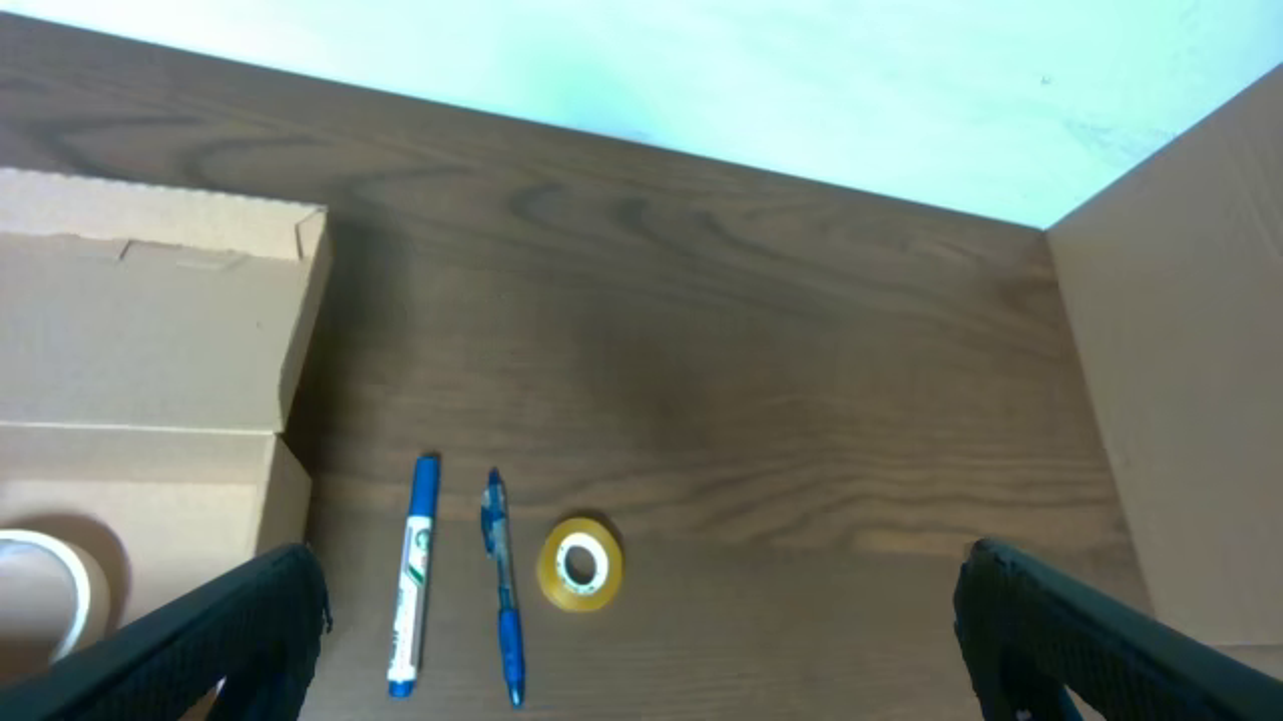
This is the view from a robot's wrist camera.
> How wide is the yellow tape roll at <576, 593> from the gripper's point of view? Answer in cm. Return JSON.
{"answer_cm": 5.5}
